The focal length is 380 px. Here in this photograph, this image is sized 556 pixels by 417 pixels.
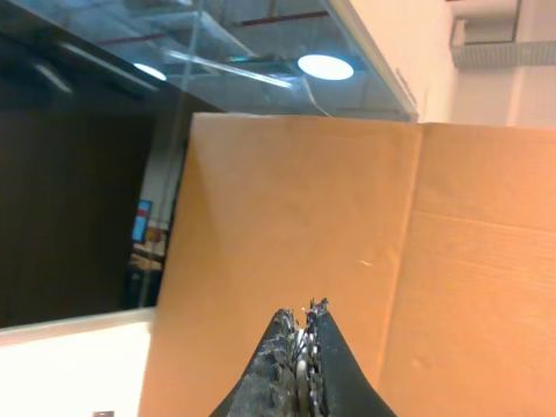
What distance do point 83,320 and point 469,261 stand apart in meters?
0.576

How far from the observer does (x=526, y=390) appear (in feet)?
1.302

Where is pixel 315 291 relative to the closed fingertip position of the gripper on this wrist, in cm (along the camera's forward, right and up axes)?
(43.2, 4.9, -8.2)

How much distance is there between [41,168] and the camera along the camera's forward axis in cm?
66.7

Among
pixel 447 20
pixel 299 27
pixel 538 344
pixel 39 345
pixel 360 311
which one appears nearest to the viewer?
pixel 538 344

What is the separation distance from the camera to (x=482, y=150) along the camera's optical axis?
0.441 metres

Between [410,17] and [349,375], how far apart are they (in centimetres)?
196.4

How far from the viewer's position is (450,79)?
2.668 metres

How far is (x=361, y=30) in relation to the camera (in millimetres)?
1292

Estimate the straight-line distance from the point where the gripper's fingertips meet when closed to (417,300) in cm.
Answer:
41.0

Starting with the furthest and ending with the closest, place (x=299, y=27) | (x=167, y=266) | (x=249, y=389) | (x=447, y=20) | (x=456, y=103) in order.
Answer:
1. (x=456, y=103)
2. (x=447, y=20)
3. (x=299, y=27)
4. (x=167, y=266)
5. (x=249, y=389)

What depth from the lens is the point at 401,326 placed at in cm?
46.6

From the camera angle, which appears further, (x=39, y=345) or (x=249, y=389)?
(x=39, y=345)

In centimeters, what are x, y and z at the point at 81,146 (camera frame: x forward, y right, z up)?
(68.9, -35.2, 11.2)

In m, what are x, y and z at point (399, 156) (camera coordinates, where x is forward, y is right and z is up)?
(0.487, 0.160, 0.068)

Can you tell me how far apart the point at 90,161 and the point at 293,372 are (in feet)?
2.371

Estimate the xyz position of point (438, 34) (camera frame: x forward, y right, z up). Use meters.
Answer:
(2.188, 0.962, 1.044)

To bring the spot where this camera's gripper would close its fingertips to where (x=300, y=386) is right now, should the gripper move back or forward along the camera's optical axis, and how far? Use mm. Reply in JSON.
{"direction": "back", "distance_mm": 29}

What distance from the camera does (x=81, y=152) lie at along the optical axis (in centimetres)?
68.9

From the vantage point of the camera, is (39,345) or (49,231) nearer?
(39,345)

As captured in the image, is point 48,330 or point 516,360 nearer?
point 516,360

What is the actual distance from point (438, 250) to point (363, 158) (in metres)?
0.156

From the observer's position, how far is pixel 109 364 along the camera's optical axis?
0.640 meters

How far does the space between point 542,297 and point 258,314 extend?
0.368 metres

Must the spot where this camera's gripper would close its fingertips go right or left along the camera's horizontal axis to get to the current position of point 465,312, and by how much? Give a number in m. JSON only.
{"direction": "right", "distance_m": 0.217}

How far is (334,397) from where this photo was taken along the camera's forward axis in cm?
6.0

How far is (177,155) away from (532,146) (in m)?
0.594
